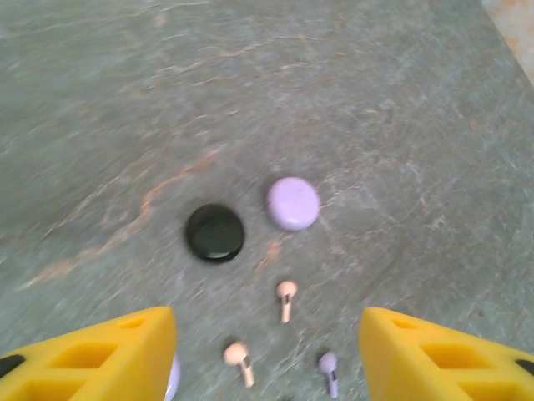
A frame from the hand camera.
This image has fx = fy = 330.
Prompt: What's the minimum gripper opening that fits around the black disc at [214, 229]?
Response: approx. 45 mm

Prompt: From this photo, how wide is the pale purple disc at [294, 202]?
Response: approx. 48 mm

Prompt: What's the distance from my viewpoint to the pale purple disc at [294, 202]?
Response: approx. 290 mm

